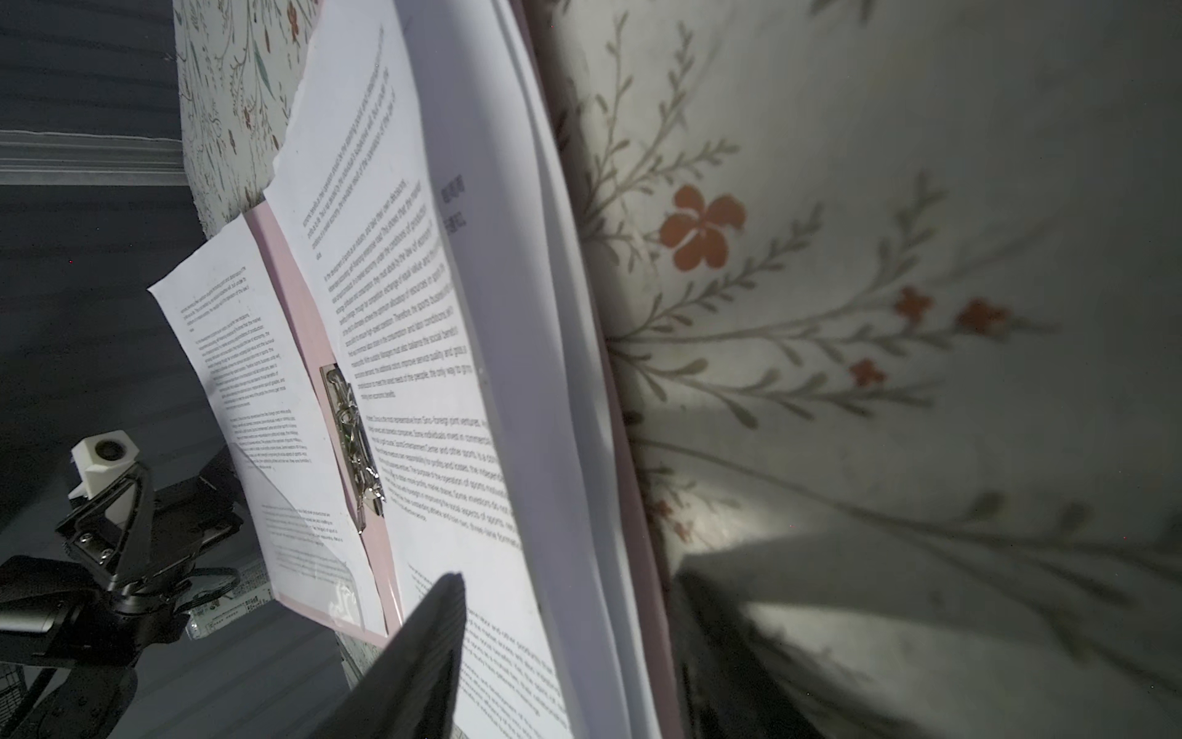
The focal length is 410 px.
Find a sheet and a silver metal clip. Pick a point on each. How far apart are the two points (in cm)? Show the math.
Sheet: at (215, 296), depth: about 32.5 cm
Silver metal clip: at (351, 432), depth: about 23.6 cm
Gap across the image: about 17.6 cm
Depth gap = 32.5 - 23.6 = 8.9 cm
Distance = sqrt(gap across the image^2 + depth gap^2) = sqrt(17.6^2 + 8.9^2) = 19.7 cm
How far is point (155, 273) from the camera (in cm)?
61.5
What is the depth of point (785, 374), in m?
0.067
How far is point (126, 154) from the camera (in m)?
0.589
